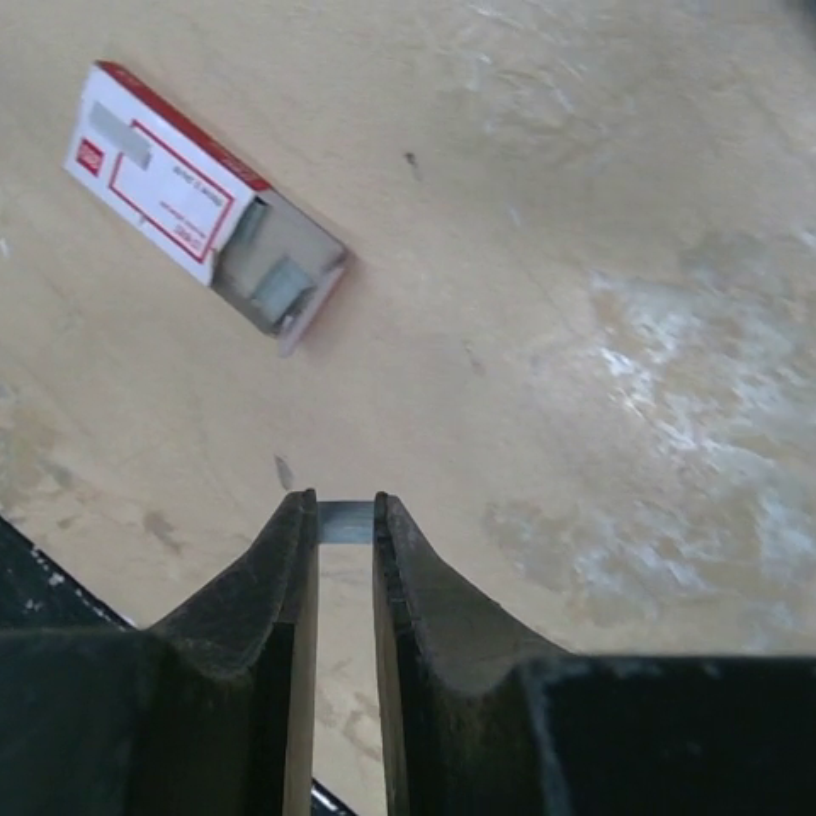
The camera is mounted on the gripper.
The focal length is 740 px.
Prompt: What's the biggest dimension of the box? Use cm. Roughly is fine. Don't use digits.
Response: Ten centimetres.

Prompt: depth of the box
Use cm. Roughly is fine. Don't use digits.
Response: Twenty-four centimetres.

